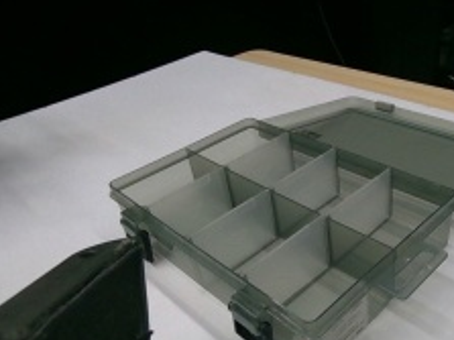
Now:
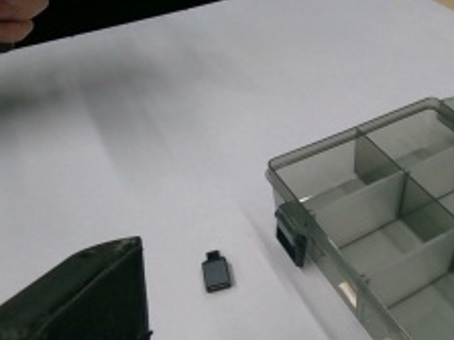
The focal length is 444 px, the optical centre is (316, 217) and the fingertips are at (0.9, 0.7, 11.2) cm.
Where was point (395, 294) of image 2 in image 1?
[233, 259]
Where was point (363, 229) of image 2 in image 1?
[203, 222]
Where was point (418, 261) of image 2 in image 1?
[239, 224]
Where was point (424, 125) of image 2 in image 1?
[249, 140]
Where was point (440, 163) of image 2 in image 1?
[256, 158]
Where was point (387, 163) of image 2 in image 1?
[215, 168]
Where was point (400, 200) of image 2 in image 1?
[229, 192]
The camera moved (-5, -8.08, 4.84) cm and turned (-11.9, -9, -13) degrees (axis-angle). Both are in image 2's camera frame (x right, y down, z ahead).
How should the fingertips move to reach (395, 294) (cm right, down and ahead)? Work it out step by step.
Match in image 1: (233, 259)
Lens distortion: small
Without the rotation = (233, 259) rotated by (11.9, 9, 13) degrees = (306, 155)
Disparity in y = 155 - 294 = -139 px
Pixels from centre = 155 - 217 = -62 px
Depth = (focal length * move down - pixels from centre * move ahead) / disparity = (444 * (-8.08) - (-62) * 4.84) / (-139) = (-3587.52 - (-300.08)) / (-139) = -3287.44 / (-139) = 23.7 cm
Right of the camera = (x - centre x) * depth / focal length = (395 - 316) * 23.7 / 444 = 4.2 cm
Down from the camera = (y - centre y) * depth / focal length = (294 - 217) * 23.7 / 444 = 4.1 cm
Offset = (right, down, depth) - fingertips = (4.2, 4.1, 23.7) - (0.9, 0.7, 11.2) = (3.3, 3.4, 12.5) cm
Would the fingertips close on that exact spot? no
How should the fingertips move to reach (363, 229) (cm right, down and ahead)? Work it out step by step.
Match in image 1: (203, 222)
Lens distortion: small
Without the rotation = (203, 222) rotated by (11.9, 9, 13) degrees = (285, 112)
Disparity in y = 112 - 229 = -117 px
Pixels from centre = 112 - 217 = -105 px
Depth = (focal length * move down - pixels from centre * move ahead) / disparity = (444 * (-8.08) - (-105) * 4.84) / (-117) = (-3587.52 - (-508.2)) / (-117) = -3079.32 / (-117) = 26.3 cm
Right of the camera = (x - centre x) * depth / focal length = (363 - 316) * 26.3 / 444 = 2.8 cm
Down from the camera = (y - centre y) * depth / focal length = (229 - 217) * 26.3 / 444 = 0.7 cm
Offset = (right, down, depth) - fingertips = (2.8, 0.7, 26.3) - (0.9, 0.7, 11.2) = (1.9, 0.0, 15.1) cm
Would the fingertips close on that exact spot? no
